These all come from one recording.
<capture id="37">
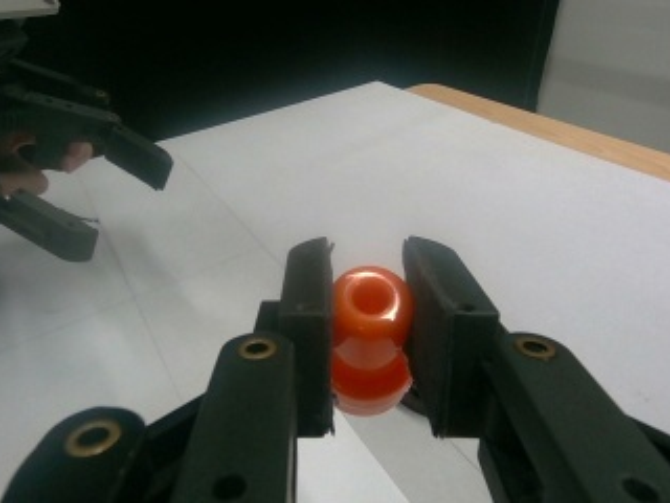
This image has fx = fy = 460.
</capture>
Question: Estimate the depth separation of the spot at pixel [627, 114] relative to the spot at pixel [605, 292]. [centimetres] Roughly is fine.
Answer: 118 cm.

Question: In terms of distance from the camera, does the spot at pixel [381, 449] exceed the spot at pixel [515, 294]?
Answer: No.

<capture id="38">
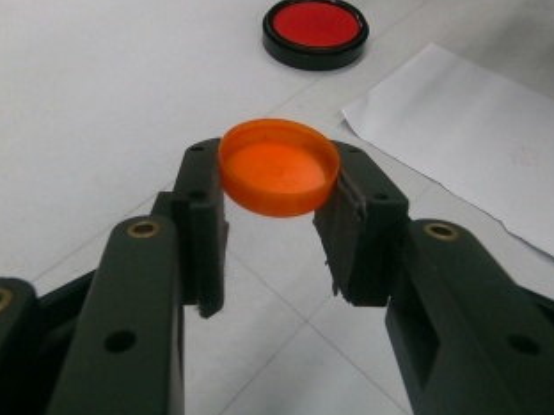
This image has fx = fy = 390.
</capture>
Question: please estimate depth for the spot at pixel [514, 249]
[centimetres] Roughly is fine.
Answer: 18 cm.

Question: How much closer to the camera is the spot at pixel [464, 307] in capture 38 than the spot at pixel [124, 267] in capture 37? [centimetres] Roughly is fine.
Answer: 26 cm.

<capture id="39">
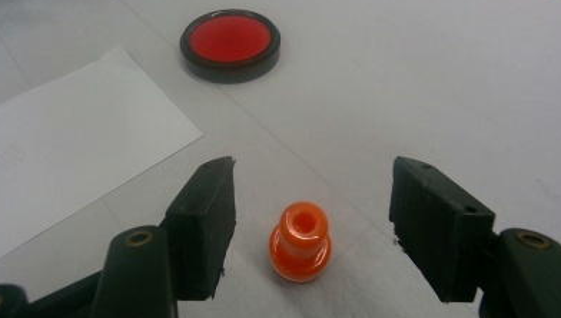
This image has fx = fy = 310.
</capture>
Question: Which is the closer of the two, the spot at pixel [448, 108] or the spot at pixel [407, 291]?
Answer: The spot at pixel [407, 291].

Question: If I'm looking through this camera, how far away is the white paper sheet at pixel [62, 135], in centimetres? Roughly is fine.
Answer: 18 cm.

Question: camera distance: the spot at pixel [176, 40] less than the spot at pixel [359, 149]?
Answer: No.

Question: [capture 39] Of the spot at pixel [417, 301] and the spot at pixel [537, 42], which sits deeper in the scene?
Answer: The spot at pixel [537, 42].

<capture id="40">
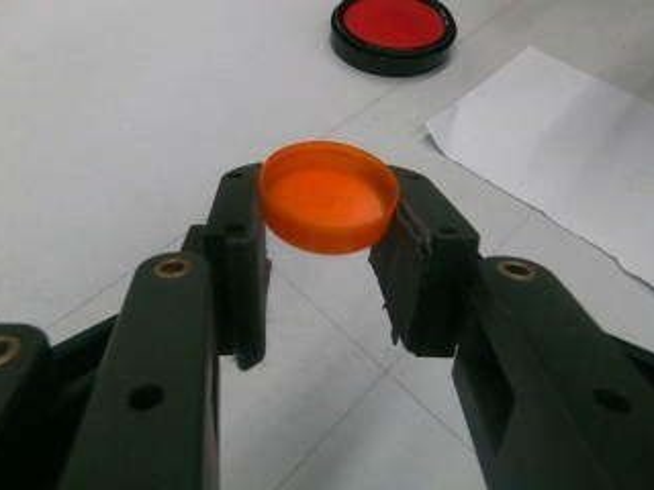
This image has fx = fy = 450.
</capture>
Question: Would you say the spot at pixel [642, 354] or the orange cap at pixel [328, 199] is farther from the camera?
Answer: The orange cap at pixel [328, 199].

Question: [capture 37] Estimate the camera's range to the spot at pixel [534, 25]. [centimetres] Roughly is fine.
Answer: 135 cm.

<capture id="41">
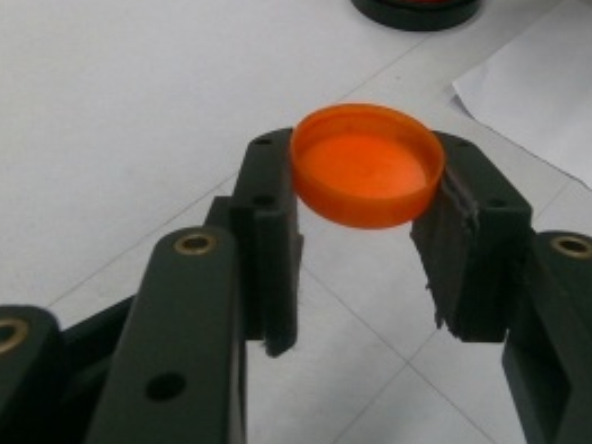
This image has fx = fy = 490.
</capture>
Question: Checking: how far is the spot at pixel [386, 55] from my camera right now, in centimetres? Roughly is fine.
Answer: 22 cm.

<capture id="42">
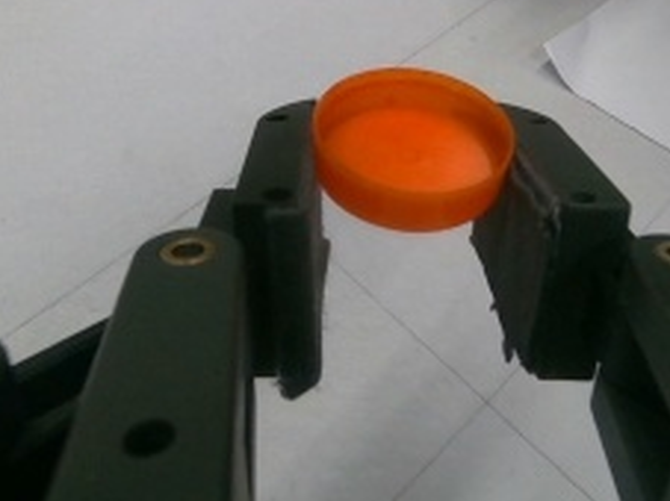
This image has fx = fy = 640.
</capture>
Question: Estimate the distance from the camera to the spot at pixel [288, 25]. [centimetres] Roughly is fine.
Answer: 22 cm.

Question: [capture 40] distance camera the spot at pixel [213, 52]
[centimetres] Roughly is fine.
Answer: 24 cm.

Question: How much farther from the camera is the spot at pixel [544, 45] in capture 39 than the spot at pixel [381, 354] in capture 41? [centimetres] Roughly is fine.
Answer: 9 cm.

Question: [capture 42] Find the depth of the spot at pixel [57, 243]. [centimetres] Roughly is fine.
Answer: 17 cm.

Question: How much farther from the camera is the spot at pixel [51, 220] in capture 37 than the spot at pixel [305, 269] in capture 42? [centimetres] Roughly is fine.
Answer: 12 cm.

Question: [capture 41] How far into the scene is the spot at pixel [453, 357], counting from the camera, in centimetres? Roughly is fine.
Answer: 15 cm.

